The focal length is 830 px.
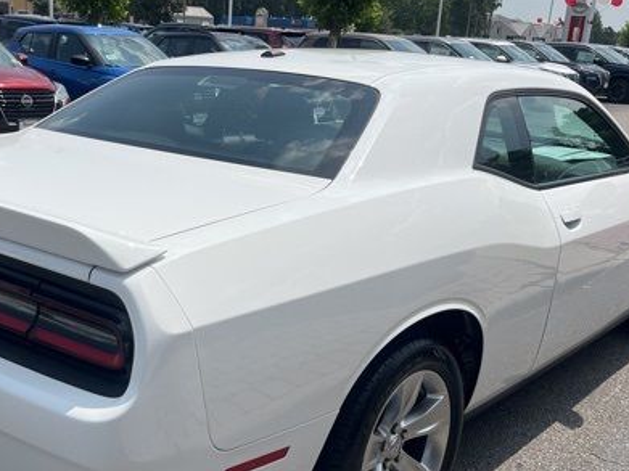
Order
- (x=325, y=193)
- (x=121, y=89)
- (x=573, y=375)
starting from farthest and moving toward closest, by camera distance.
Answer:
(x=573, y=375), (x=121, y=89), (x=325, y=193)

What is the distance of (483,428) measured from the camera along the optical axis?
3813 mm

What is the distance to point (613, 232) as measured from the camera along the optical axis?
3.79 m

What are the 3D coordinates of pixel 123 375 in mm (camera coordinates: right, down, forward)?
(-435, 317, 1851)

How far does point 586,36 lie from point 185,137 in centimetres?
4436

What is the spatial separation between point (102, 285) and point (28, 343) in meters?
0.33

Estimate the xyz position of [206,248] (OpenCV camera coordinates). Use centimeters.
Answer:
(-26, 3, 198)

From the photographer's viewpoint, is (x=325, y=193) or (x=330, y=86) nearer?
(x=325, y=193)

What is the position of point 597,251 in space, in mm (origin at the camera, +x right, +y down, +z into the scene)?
(1203, 73, 3646)

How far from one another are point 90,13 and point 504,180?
23265 mm

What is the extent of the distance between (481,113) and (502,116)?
0.17 meters

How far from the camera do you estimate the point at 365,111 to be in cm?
288

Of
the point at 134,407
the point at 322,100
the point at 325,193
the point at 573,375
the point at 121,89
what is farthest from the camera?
the point at 573,375

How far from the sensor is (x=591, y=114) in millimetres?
4132

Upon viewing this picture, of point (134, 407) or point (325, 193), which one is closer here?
point (134, 407)

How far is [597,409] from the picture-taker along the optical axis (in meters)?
4.13

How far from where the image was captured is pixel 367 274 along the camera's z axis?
7.68ft

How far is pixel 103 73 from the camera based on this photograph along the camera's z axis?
11.6 meters

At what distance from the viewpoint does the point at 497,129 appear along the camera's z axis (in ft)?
10.7

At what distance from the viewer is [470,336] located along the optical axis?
9.66 feet

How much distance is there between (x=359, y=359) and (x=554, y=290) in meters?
1.27

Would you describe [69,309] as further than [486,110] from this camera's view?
No

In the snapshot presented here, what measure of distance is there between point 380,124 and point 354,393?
0.93 meters
